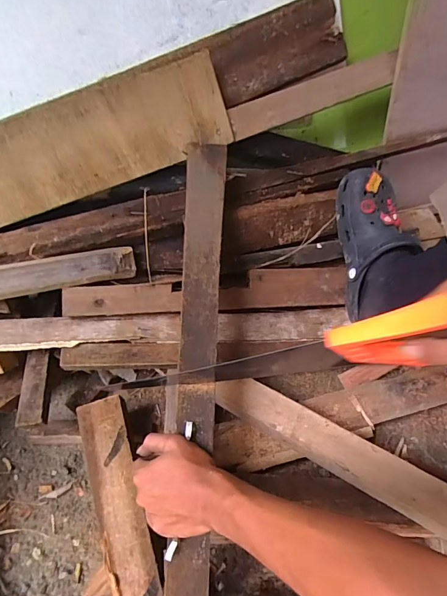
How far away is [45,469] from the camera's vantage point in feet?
1.816

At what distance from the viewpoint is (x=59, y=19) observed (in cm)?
54.9

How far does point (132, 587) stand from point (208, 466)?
18.6 centimetres

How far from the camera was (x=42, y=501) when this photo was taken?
530 mm

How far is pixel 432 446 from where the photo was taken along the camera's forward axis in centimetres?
56.1

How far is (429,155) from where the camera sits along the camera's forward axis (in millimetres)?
705

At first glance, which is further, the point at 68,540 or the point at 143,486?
the point at 68,540

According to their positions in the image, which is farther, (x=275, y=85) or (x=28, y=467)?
(x=275, y=85)

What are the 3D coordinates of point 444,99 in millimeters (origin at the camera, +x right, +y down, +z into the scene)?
(391, -342, 681)

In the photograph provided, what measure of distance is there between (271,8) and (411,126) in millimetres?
304

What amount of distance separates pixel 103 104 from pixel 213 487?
0.521 meters

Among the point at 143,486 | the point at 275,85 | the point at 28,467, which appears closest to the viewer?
the point at 143,486

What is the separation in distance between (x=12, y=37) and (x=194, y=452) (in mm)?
592

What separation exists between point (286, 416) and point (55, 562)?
0.385m

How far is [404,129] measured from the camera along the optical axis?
68.9cm

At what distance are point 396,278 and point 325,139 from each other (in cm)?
36.4

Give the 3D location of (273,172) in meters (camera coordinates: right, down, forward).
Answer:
(0.084, -0.197, 0.625)

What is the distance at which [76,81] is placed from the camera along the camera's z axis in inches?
22.80

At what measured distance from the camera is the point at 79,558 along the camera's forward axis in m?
0.494

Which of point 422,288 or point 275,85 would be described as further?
point 275,85

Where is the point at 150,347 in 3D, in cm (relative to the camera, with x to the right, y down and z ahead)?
(-10.7, 7.8, 54.9)

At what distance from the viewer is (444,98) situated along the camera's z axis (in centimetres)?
68.0

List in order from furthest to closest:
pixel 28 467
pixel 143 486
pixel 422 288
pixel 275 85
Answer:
pixel 275 85
pixel 28 467
pixel 422 288
pixel 143 486
